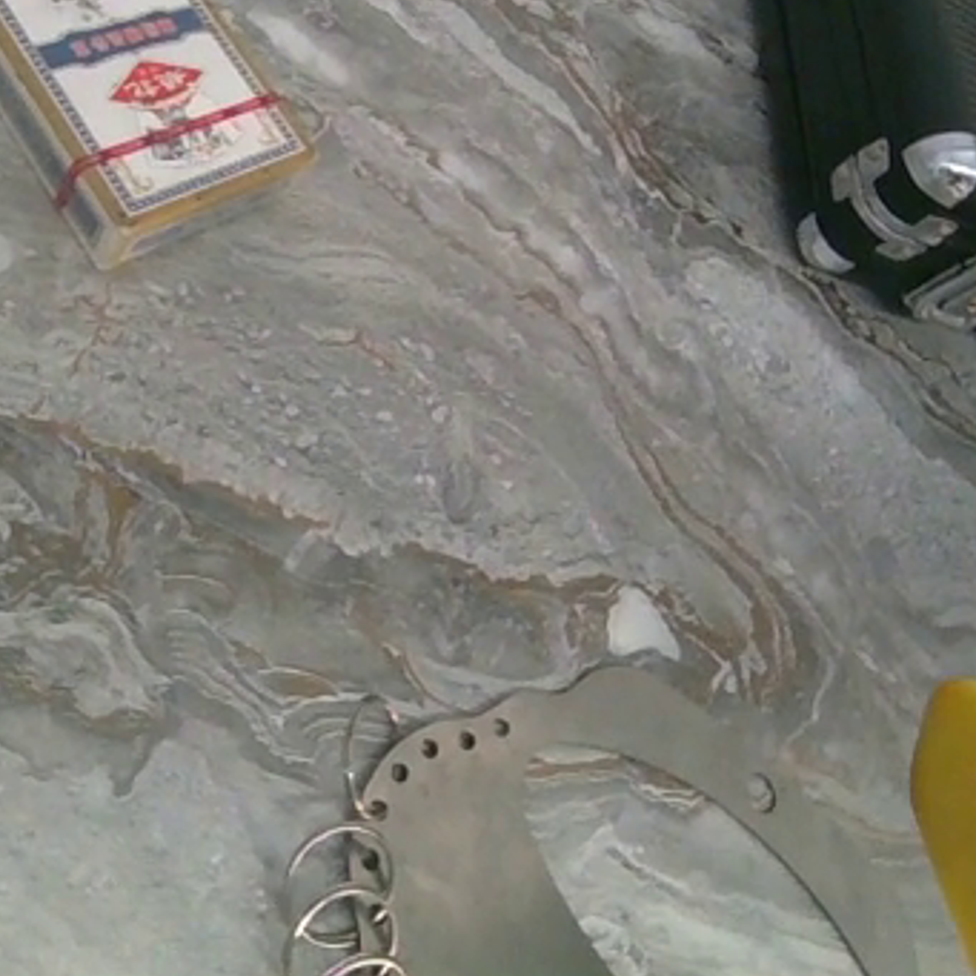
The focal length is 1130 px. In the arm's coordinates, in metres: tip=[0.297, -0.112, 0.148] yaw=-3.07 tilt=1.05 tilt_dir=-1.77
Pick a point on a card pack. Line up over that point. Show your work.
Card pack: at (118, 70)
Where the gripper would land: (16, 881)
Offset right in the image: about -0.006 m (measured in the arm's xy plane; from this camera angle, the point appears right of the landing spot)
Offset up in the image: about 0.169 m
Image right, in the arm's axes = (cos(yaw), sin(yaw)) = (cos(-3.07), sin(-3.07)) = (-0.997, -0.072)
Image up, in the arm's axes = (-sin(yaw), cos(yaw)) = (0.072, -0.997)
Move = offset right * image right + offset up * image up = -0.006 * (-0.997, -0.072) + 0.169 * (0.072, -0.997) = (0.018, -0.168) m
New position = tip + move = (0.297, -0.112) + (0.018, -0.168) = (0.315, -0.280) m
Distance to move = sqrt(0.018^2 + (-0.168)^2) = 0.169 m
Already lined up (within 0.02 m)? 0.169 >= 0.02, so no
